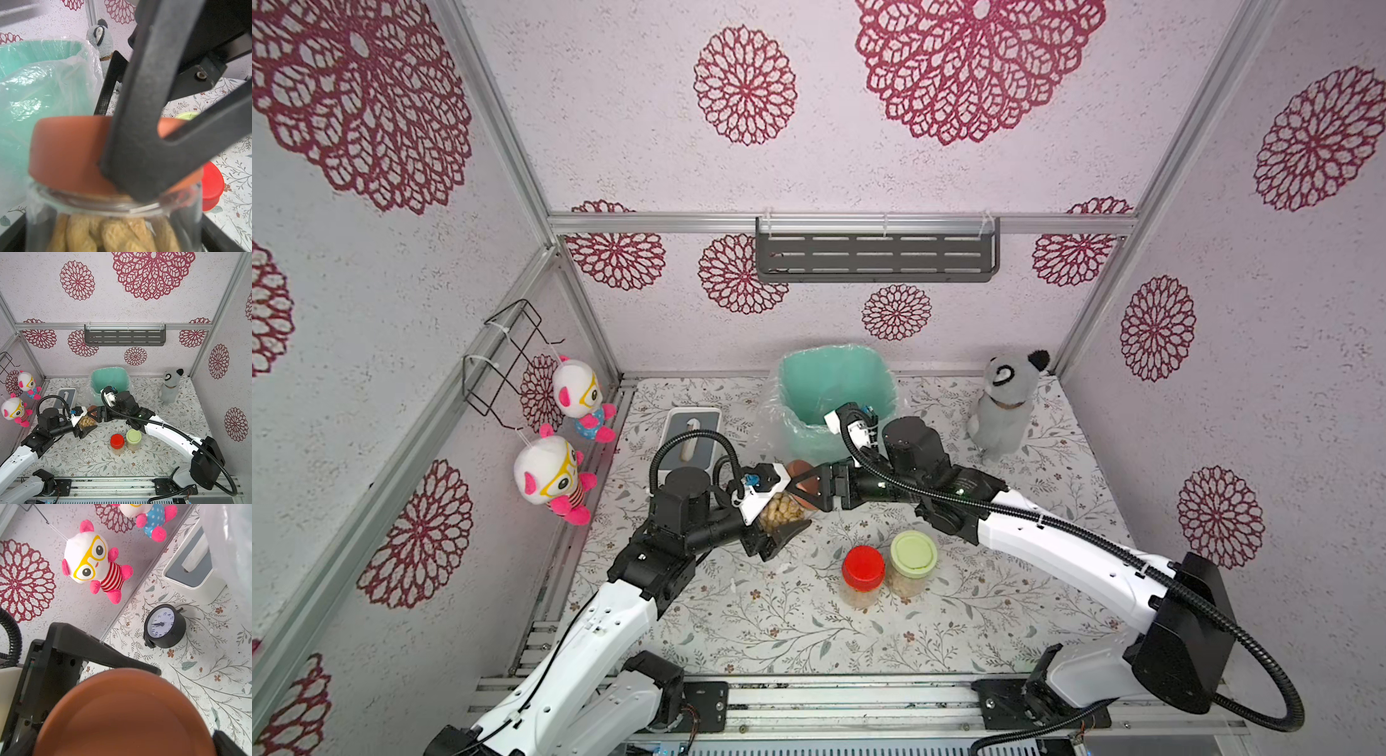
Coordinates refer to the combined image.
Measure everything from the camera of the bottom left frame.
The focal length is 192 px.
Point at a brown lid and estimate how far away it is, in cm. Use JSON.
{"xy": [123, 742], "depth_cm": 7.5}
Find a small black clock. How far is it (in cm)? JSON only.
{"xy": [164, 626], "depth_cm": 41.7}
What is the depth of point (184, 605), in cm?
44.9
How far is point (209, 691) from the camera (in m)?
0.336
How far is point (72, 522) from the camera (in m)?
0.523
